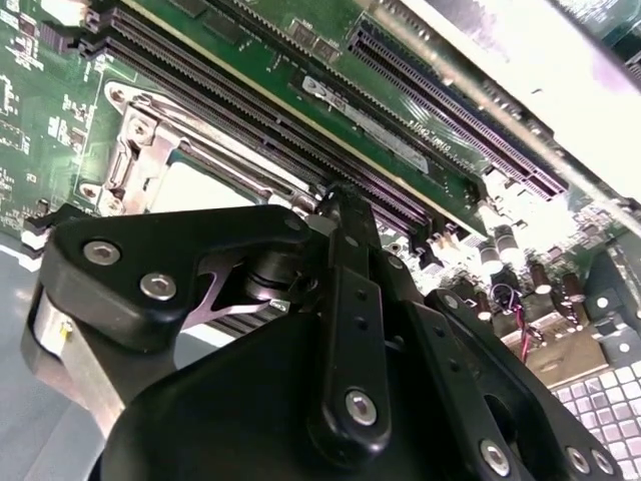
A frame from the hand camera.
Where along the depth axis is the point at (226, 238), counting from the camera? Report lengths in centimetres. 9.7 cm
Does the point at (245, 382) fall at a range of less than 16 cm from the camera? yes
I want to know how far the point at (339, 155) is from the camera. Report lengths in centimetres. 14.5 cm
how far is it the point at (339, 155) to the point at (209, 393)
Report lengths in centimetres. 10.2 cm
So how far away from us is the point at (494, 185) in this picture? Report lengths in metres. 0.150 m
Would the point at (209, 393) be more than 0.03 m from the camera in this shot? yes
